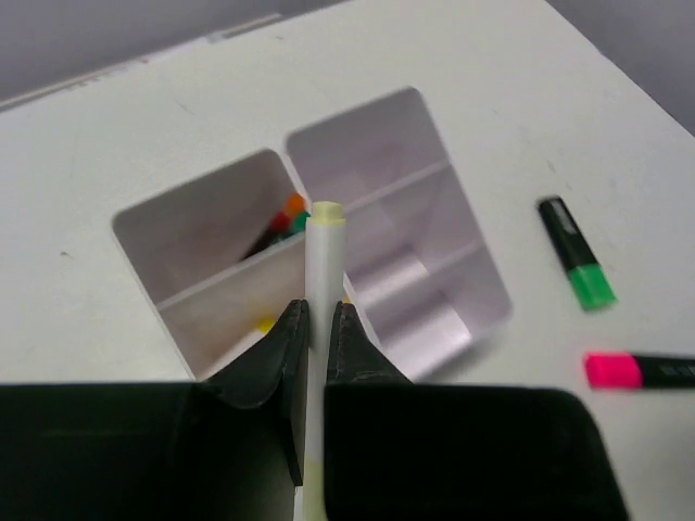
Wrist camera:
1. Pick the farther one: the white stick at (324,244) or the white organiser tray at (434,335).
The white organiser tray is more distant.
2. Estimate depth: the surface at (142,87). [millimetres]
About 418 millimetres.
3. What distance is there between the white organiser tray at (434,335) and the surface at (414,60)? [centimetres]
30.3 centimetres
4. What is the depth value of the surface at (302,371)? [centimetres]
Around 9.8 centimetres.
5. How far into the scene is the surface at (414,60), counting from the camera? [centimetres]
Close to 45.8 centimetres.
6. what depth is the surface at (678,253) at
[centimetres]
The camera is 38.2 centimetres from the surface at (678,253).
